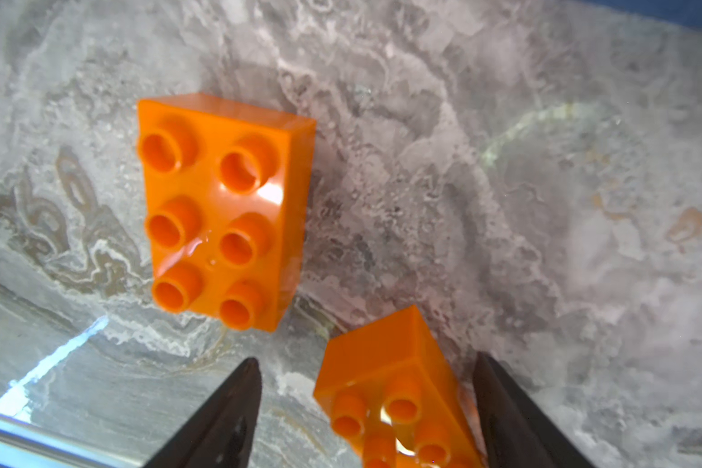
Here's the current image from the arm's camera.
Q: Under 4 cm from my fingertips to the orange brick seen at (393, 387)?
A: yes
